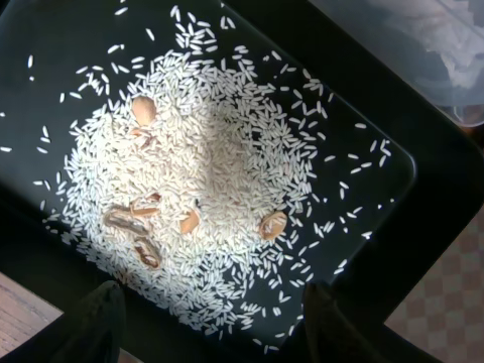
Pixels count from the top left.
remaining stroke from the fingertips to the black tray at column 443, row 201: 0.08 meters
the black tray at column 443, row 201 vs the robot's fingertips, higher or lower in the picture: Higher
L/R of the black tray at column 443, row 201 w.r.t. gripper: Right
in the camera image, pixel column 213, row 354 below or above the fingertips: Below
